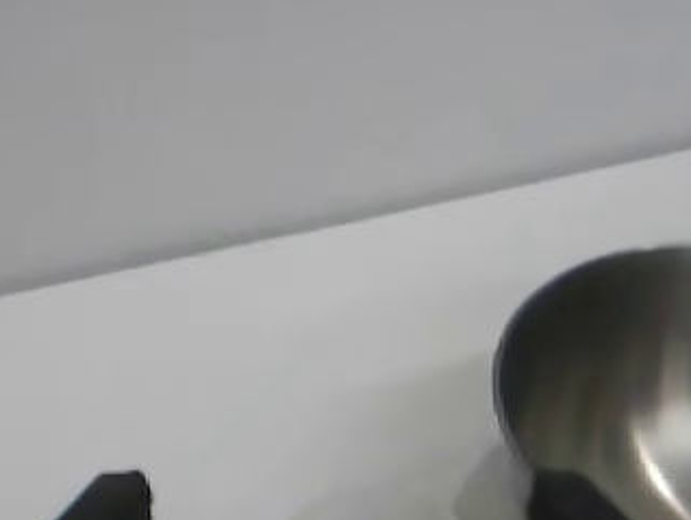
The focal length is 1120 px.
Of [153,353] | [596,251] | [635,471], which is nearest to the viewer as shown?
[635,471]

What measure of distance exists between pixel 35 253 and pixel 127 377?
10.1cm

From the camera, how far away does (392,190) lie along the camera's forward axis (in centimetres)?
64.2

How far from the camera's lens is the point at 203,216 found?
1.947 ft

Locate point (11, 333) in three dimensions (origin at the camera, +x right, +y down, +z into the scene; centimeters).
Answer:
(-15.4, 3.4, 51.9)

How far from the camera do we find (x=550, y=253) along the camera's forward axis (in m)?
0.61

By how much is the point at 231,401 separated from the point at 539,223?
0.24 meters

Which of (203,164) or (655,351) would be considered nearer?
(655,351)

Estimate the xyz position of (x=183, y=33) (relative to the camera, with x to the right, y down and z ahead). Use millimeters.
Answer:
(-76, -106, 532)

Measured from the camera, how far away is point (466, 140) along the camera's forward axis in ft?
2.12

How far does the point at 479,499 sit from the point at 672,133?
0.37 metres

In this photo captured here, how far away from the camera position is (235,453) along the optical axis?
45.7 centimetres

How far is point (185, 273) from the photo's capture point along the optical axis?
57.3 centimetres

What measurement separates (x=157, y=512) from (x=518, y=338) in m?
0.15

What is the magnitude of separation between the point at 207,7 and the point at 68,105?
7.9 centimetres

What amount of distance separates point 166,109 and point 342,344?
0.14 metres

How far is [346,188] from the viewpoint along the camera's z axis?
627mm

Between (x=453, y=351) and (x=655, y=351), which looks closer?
(x=655, y=351)

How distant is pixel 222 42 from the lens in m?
0.55

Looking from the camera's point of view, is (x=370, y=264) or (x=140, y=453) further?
(x=370, y=264)

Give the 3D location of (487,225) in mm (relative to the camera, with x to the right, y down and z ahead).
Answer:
(80, -20, 635)

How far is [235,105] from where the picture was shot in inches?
22.29

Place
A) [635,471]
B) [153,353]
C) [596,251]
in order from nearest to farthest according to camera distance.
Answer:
[635,471]
[153,353]
[596,251]
